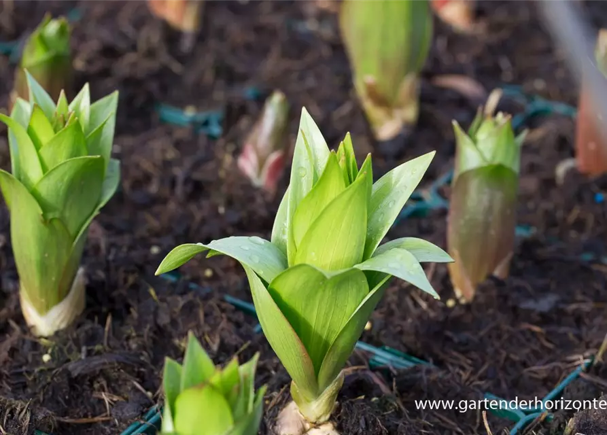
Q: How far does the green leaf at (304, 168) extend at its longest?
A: 6.5 cm.
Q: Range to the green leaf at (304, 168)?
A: 49.3 cm.
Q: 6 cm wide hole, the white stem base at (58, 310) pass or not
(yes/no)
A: Yes.
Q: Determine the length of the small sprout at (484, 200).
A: 11.1 cm.
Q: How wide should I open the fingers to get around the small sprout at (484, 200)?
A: 3.3 cm.
